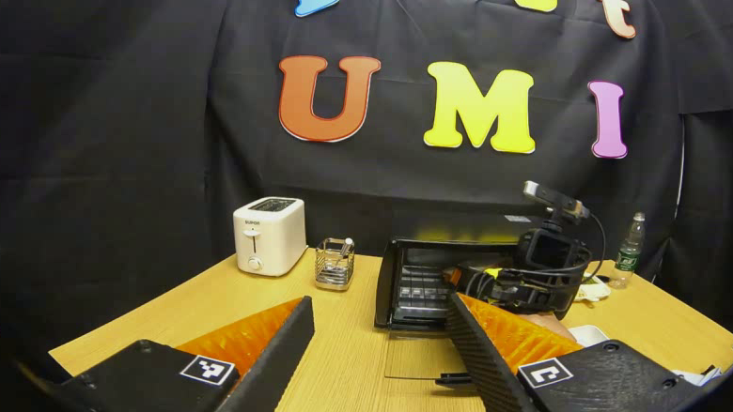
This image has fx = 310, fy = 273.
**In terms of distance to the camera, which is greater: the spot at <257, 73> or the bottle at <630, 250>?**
The spot at <257, 73>

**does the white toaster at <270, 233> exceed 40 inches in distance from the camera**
No

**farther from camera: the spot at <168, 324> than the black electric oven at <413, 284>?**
No

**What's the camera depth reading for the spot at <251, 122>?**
31.7 inches

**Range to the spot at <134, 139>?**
23.3 inches

